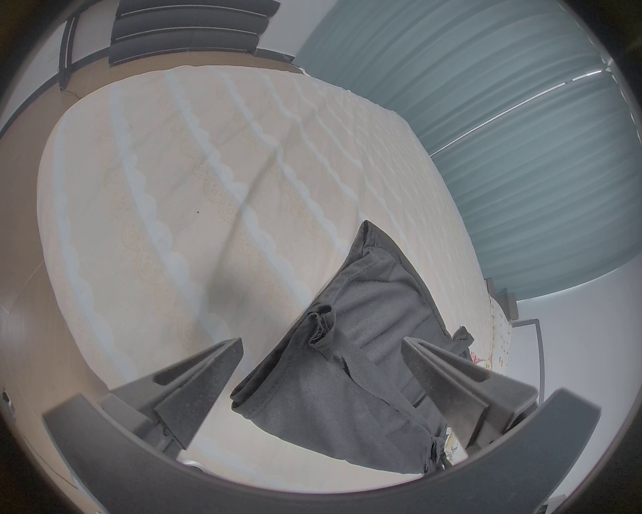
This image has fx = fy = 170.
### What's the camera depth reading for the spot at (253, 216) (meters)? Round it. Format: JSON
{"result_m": 0.15}

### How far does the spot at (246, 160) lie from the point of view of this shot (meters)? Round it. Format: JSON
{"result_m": 0.16}

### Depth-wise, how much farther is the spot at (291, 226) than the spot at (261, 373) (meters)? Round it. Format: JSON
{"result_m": 0.06}

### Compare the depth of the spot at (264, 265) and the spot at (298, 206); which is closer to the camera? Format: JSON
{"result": "spot at (264, 265)"}

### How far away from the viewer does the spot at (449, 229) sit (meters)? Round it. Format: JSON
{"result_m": 0.59}

